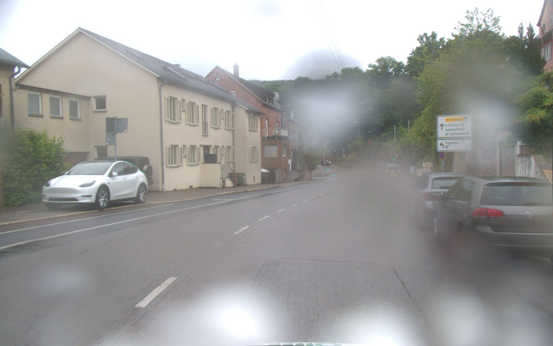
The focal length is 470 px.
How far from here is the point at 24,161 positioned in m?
16.2

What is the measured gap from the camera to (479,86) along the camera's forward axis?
1358 inches

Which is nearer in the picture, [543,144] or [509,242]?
[509,242]

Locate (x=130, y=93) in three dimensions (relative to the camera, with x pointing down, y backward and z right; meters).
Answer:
(-4.31, -27.57, -8.93)

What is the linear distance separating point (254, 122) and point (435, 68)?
16.7 metres

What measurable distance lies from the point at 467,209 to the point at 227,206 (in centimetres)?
1108

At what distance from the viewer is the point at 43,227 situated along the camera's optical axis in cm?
1135

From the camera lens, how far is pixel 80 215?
13849 millimetres

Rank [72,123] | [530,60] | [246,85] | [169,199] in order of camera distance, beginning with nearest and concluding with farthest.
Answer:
[169,199]
[72,123]
[530,60]
[246,85]

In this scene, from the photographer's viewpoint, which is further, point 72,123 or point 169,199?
point 72,123

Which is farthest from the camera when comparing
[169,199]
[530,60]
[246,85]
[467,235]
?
[246,85]

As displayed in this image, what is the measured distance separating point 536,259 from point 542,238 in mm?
703

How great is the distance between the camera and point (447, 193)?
32.6 feet

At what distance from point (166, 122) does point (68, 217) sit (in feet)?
50.6

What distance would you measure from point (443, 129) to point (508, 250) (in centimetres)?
2019

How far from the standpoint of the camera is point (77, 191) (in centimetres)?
1476

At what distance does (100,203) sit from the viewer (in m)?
15.2

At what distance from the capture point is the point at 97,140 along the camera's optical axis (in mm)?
28149

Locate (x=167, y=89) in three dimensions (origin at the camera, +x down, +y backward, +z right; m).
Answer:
(-4.70, -28.40, -6.94)

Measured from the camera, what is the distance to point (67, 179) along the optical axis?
15.3 metres

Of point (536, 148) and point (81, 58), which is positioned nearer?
point (536, 148)

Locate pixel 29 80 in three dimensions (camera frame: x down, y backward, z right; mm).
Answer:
(-5206, -28342, -15317)

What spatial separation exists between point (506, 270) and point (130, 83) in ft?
80.9
